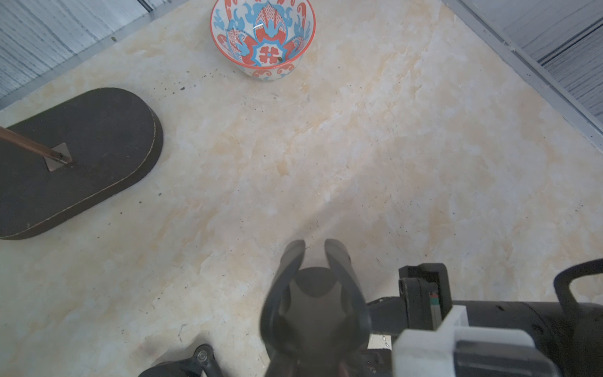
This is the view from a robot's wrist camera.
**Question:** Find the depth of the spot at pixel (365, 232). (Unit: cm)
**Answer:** Approx. 27.1 cm

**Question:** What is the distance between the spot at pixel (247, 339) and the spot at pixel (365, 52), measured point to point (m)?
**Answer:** Approx. 0.376 m

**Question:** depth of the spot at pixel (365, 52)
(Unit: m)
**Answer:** Approx. 0.342 m

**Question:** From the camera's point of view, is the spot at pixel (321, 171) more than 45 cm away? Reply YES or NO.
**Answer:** NO

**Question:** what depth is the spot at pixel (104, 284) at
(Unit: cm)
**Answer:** Approx. 25.5 cm

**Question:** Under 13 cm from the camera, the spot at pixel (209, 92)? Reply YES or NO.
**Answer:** NO

